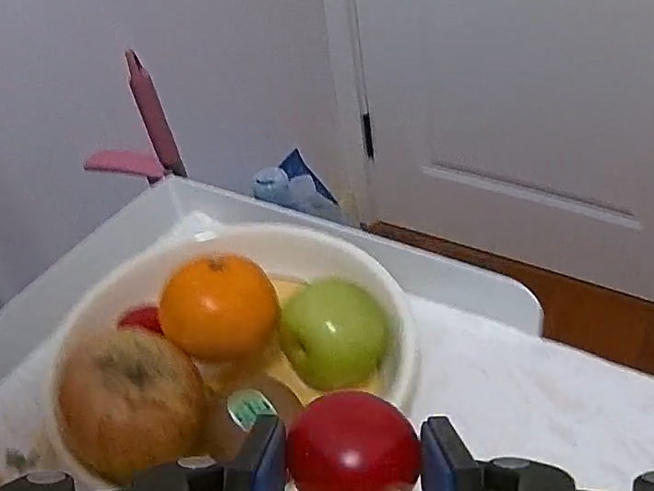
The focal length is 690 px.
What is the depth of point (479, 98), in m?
1.303
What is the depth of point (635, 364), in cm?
128.2
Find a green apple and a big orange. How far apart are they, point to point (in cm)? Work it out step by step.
Green apple: pixel (336, 332), depth ≈ 33.2 cm
Big orange: pixel (218, 304), depth ≈ 32.8 cm
Gap across the image ≈ 5.8 cm
Depth gap = 33.2 - 32.8 = 0.4 cm
Total distance = √(gap across the image² + depth gap²) = √(5.8² + 0.4²) = 5.8 cm
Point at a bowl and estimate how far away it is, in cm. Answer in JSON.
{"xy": [294, 254], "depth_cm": 41.3}
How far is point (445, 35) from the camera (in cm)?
125.2
